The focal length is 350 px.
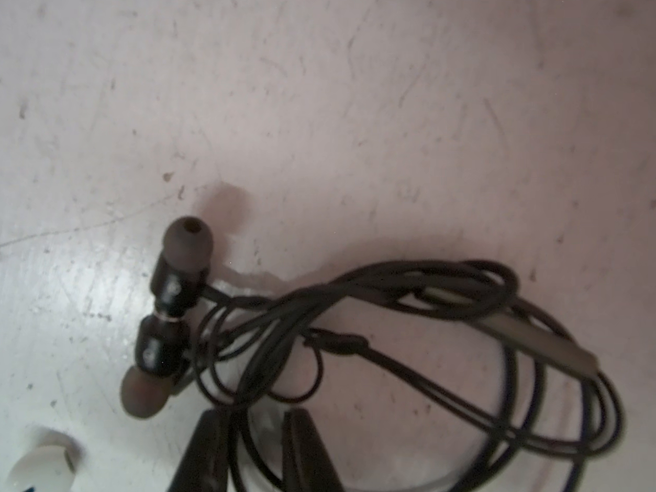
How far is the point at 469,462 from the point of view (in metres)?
0.108

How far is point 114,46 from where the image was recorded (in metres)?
0.071

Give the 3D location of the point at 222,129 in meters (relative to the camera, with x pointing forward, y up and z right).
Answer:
(0.079, 0.026, -0.025)

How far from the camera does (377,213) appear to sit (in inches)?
3.48

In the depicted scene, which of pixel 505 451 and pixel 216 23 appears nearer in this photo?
pixel 216 23

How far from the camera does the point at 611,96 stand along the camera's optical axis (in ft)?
0.292

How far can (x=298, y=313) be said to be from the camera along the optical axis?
0.273 feet

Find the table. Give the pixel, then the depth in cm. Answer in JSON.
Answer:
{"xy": [266, 54], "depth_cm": 7.6}

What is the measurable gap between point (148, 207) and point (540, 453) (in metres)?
0.115

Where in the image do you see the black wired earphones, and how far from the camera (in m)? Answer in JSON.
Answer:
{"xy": [158, 346], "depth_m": 0.078}

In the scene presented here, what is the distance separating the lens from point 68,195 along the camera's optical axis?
3.02 inches

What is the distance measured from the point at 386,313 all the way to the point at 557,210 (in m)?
0.045

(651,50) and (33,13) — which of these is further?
(651,50)

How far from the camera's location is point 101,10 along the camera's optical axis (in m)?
0.069

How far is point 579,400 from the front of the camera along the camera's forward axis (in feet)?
0.350

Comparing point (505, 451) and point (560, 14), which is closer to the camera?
point (560, 14)

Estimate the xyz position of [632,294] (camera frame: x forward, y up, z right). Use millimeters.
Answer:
(101, -11, 71)

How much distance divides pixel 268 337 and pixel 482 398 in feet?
0.195

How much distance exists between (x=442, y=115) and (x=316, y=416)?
0.258ft
